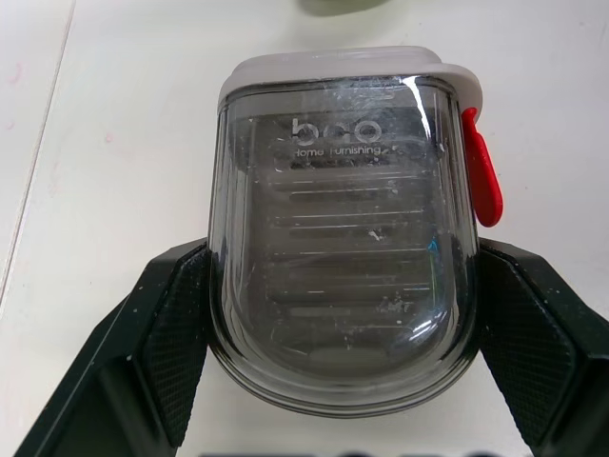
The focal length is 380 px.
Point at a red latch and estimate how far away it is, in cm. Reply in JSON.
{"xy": [481, 177], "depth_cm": 9.6}
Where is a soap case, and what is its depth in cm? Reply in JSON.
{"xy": [343, 277], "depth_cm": 8.2}
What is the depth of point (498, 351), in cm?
7.9
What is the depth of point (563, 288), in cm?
6.6
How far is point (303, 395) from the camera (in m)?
0.08
